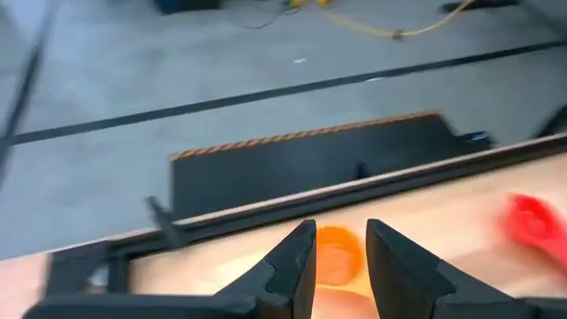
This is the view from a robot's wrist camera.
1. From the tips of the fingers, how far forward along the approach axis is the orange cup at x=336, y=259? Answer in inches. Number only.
8.5
